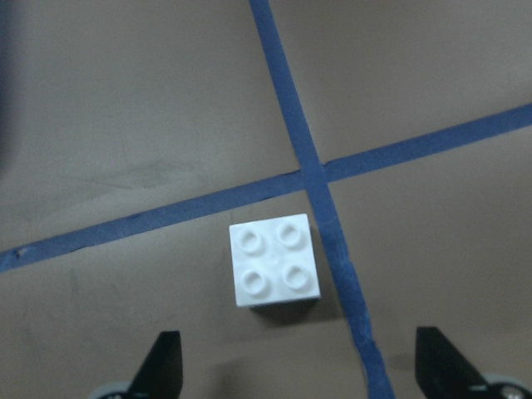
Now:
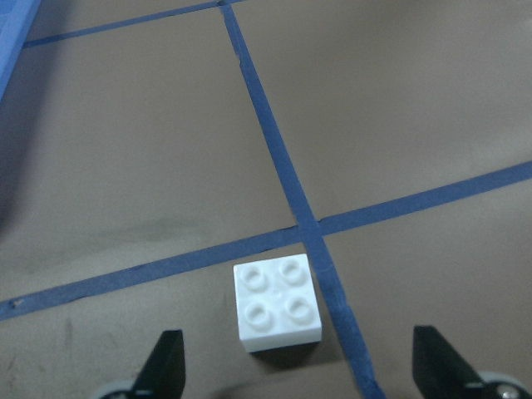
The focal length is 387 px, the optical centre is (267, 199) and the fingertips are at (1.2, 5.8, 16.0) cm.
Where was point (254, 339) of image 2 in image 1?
[251, 305]
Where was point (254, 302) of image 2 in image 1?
[250, 269]
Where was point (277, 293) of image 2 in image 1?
[274, 258]
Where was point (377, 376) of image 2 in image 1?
[375, 336]
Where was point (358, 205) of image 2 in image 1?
[369, 146]
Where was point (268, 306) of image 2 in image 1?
[265, 272]
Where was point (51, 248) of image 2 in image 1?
[45, 194]
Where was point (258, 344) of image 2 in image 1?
[255, 306]
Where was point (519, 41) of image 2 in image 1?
out of view
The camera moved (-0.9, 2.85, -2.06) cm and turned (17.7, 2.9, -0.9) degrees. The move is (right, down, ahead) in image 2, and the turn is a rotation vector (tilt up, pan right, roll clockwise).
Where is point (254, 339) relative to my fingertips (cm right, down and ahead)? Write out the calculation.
Same point in image 1: (251, 305)
Lens distortion: small
Corrected for the turn = (251, 305) rotated by (-17.7, -2.9, 0.9) degrees = (224, 451)
Disparity in y = 451 - 339 = 112 px
Pixels from centre = 451 - 199 = 252 px
Depth = (focal length * move down - pixels from centre * move ahead) / disparity = (387 * 2.85 - 252 * (-2.06)) / 112 = (1102.95 - (-519.12)) / 112 = 1622.07 / 112 = 14.5 cm
Right of the camera = (x - centre x) * depth / focal length = (254 - 267) * 14.5 / 387 = -0.5 cm
Down from the camera = (y - centre y) * depth / focal length = (339 - 199) * 14.5 / 387 = 5.2 cm
From the fingertips = (right, down, depth) - fingertips = (-0.5, 5.2, 14.5) - (1.2, 5.8, 16.0) = (-1.7, -0.6, -1.5) cm
Would the fingertips close on that exact spot? yes
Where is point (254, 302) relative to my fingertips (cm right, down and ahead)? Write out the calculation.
Same point in image 1: (250, 269)
Lens distortion: small
Corrected for the turn = (250, 269) rotated by (-17.7, -2.9, 0.9) degrees = (225, 404)
Disparity in y = 404 - 302 = 102 px
Pixels from centre = 404 - 199 = 205 px
Depth = (focal length * move down - pixels from centre * move ahead) / disparity = (387 * 2.85 - 205 * (-2.06)) / 102 = (1102.95 - (-422.3)) / 102 = 1525.25 / 102 = 15.0 cm
Right of the camera = (x - centre x) * depth / focal length = (254 - 267) * 15.0 / 387 = -0.5 cm
Down from the camera = (y - centre y) * depth / focal length = (302 - 199) * 15.0 / 387 = 4.0 cm
From the fingertips = (right, down, depth) - fingertips = (-0.5, 4.0, 15.0) - (1.2, 5.8, 16.0) = (-1.7, -1.8, -1.0) cm
Would the fingertips close on that exact spot? no
